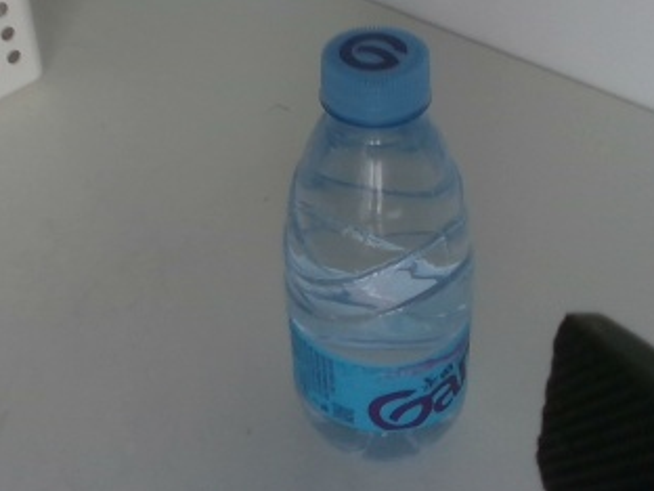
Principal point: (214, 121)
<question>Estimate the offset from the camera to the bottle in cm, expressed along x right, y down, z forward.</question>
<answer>5.0, 4.2, 28.8</answer>
